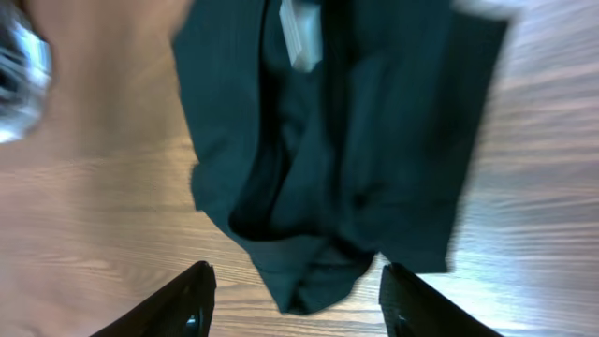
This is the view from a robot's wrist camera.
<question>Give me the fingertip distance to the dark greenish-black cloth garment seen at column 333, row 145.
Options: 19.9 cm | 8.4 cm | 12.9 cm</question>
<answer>12.9 cm</answer>
